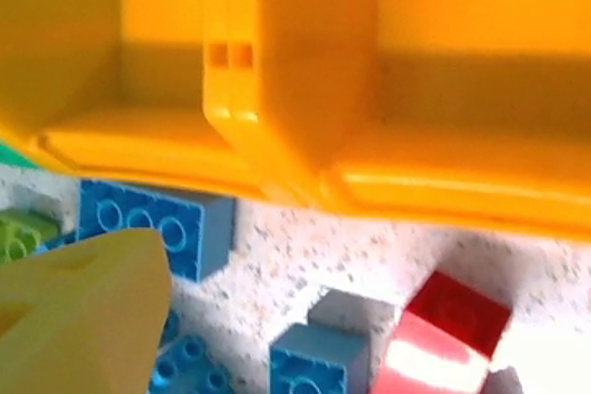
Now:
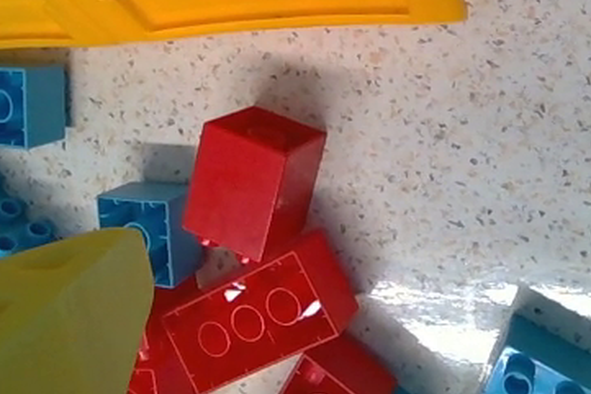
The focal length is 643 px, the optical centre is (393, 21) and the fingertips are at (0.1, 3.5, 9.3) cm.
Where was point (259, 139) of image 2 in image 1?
[453, 325]
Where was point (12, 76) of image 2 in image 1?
[188, 209]
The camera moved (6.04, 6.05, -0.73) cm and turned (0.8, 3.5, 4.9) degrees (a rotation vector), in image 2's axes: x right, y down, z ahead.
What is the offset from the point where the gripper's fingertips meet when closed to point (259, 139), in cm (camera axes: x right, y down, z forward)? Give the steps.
Match in image 1: (453, 325)
Lens distortion: small
Corrected for the turn = (453, 325) rotated by (-0.8, -3.5, -4.9) degrees = (440, 330)
Disparity in y = 330 - 139 = 191 px
Pixels from centre = 330 - 21 = 309 px
Depth = (focal length · move down - pixels from centre · move ahead) / disparity = (643 · 6.05 - 309 · (-0.73)) / 191 = (3890.15 - (-225.57)) / 191 = 4115.72 / 191 = 21.5 cm
Right of the camera = (x - centre x) · depth / focal length = (259 - 393) · 21.5 / 643 = -4.5 cm
Down from the camera = (y - centre y) · depth / focal length = (139 - 21) · 21.5 / 643 = 3.9 cm
Offset = (right, down, depth) - fingertips = (-4.5, 3.9, 21.5) - (0.1, 3.5, 9.3) = (-4.6, 0.4, 12.2) cm
Between the fingers? no
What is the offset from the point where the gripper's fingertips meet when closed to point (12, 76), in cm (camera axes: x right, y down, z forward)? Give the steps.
Match in image 1: (188, 209)
Lens distortion: small
Corrected for the turn = (188, 209) rotated by (-0.8, -3.5, -4.9) degrees = (161, 242)
Disparity in y = 242 - 76 = 166 px
Pixels from centre = 242 - 21 = 221 px
Depth = (focal length · move down - pixels from centre · move ahead) / disparity = (643 · 6.05 - 221 · (-0.73)) / 166 = (3890.15 - (-161.33)) / 166 = 4051.48 / 166 = 24.4 cm
Right of the camera = (x - centre x) · depth / focal length = (12 - 393) · 24.4 / 643 = -14.5 cm
Down from the camera = (y - centre y) · depth / focal length = (76 - 21) · 24.4 / 643 = 2.1 cm
Offset = (right, down, depth) - fingertips = (-14.5, 2.1, 24.4) - (0.1, 3.5, 9.3) = (-14.6, -1.4, 15.1) cm
Between the fingers? no
